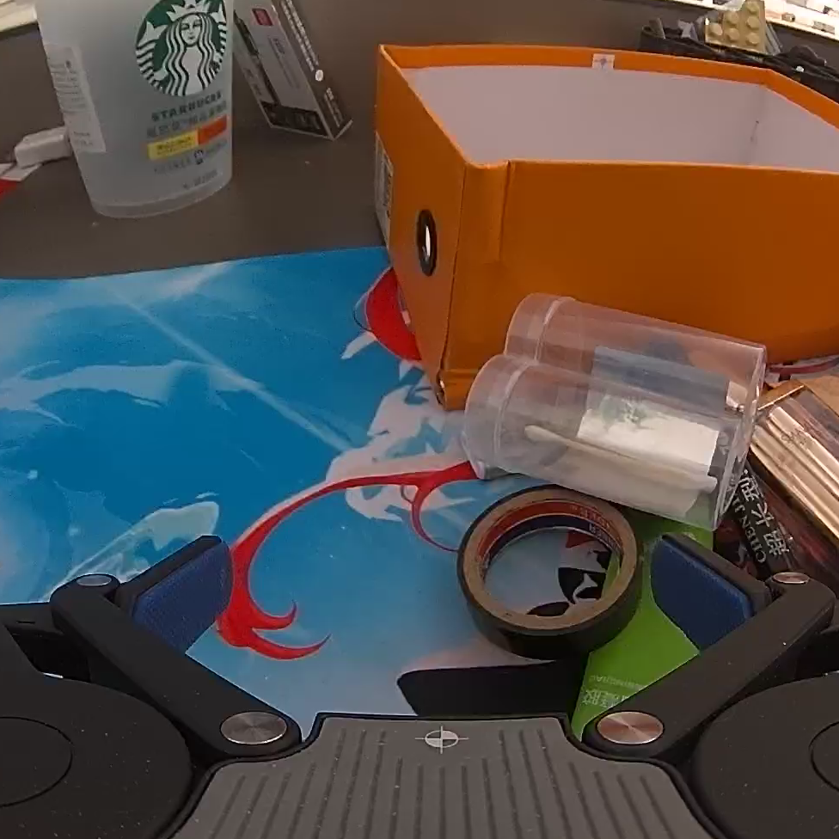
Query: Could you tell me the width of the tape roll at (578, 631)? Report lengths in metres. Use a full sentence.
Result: The breadth of the tape roll at (578, 631) is about 0.053 metres.
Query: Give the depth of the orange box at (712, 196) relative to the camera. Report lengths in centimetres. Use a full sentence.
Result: The orange box at (712, 196) sits 22.1 centimetres from the camera.
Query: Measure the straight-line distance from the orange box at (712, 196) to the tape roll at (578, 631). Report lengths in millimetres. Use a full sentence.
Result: The straight-line distance between the orange box at (712, 196) and the tape roll at (578, 631) is 163 millimetres.
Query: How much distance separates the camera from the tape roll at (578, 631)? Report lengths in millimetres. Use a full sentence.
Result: Seen from the camera, the tape roll at (578, 631) lies at a depth of 165 millimetres.
